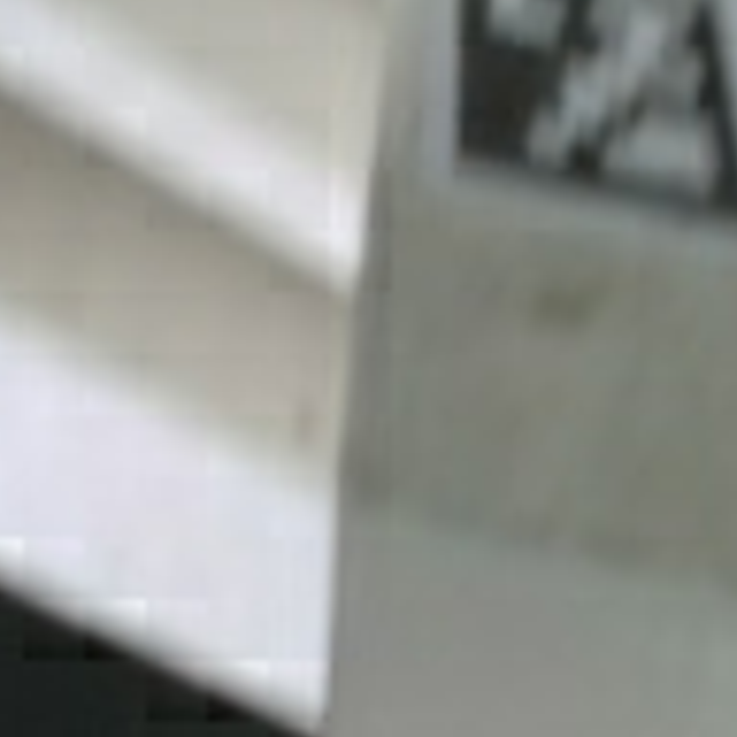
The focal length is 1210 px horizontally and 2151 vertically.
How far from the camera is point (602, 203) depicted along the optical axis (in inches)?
3.07

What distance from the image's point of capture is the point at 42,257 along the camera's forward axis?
148mm

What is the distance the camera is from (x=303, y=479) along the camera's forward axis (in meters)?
0.150

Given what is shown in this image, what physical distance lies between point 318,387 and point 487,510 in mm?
93

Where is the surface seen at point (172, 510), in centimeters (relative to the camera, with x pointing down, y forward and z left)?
(1.0, 15.2, 2.4)

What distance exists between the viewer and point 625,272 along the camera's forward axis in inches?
2.91

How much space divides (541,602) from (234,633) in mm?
101

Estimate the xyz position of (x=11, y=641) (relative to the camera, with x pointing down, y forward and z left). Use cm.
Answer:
(2.4, 19.8, 5.6)

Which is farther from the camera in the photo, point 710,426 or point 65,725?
point 65,725

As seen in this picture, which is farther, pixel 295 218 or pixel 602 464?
pixel 295 218

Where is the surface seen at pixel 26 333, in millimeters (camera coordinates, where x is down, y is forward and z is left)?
(-2, 145, 40)

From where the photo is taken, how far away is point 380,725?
65 millimetres

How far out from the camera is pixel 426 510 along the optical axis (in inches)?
2.41

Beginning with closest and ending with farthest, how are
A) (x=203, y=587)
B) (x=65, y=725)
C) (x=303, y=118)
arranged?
(x=303, y=118) → (x=203, y=587) → (x=65, y=725)

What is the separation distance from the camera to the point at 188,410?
0.148 metres

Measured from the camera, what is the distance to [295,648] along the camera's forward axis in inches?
6.23

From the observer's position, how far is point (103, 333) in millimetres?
147

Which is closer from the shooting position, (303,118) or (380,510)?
(380,510)

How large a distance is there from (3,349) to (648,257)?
0.093m

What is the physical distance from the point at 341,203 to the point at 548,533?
0.077m

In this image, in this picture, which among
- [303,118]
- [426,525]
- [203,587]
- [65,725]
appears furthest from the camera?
[65,725]

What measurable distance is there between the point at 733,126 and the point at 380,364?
32mm

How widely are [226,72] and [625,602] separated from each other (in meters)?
0.082
